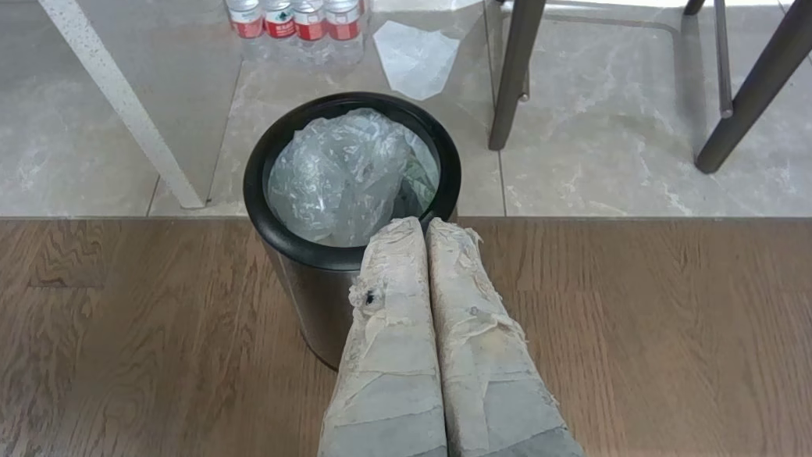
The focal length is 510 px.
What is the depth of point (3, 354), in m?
0.773
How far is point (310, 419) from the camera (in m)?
0.702
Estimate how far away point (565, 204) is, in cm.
84.5
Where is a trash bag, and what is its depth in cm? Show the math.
Location: (355, 174)
Edges: (276, 215), (421, 139)
Size in pixels = sqrt((421 - 276)^2 + (215 - 139)^2) = 164 px
True size: about 17.1 cm
Depth = focal length * true size / size in pixels = 510 * 17.1 / 164 = 53.2 cm
